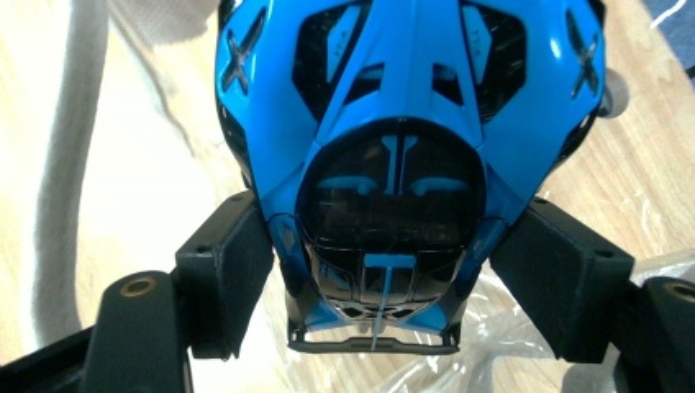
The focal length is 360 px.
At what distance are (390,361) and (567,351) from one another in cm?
21.6

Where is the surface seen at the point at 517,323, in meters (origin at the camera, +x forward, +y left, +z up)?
(0.281, -0.135, -0.101)

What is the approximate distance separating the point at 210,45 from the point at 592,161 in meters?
0.34

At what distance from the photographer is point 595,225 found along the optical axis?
301 millimetres

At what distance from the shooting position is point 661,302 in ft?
0.20

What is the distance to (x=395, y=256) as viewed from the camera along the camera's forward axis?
7.8 cm

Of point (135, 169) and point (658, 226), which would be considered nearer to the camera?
point (135, 169)

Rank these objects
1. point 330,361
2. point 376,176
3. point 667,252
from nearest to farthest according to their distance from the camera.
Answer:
point 376,176 < point 330,361 < point 667,252

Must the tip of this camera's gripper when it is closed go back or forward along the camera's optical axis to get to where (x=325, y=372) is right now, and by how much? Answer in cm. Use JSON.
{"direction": "forward", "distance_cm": 14.8}

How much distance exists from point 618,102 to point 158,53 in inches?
15.80

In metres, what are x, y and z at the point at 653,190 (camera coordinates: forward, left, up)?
(0.312, -0.270, 0.005)

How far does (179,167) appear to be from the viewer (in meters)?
0.27

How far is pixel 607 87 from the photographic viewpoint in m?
0.32

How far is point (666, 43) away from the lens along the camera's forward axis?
0.34 metres

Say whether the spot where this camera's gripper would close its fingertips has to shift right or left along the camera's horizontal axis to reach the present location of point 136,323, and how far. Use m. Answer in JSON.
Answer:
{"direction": "left", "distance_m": 0.042}

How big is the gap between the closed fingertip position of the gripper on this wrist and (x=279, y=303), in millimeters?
179

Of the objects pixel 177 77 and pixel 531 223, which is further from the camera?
pixel 177 77

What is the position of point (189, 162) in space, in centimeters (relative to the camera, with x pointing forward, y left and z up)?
(27.2, 12.1, 2.5)

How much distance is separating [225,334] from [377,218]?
39 millimetres

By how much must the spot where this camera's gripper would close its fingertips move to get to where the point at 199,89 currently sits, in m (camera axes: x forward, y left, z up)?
(0.169, 0.126, 0.091)

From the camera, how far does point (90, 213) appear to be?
0.850 feet

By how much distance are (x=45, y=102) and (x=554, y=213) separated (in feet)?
1.12

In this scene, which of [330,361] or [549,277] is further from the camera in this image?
[330,361]

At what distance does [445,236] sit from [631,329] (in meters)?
0.04

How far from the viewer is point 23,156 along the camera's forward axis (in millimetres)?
260

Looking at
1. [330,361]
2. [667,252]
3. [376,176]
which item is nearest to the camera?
[376,176]

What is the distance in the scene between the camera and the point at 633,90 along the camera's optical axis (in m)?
0.33
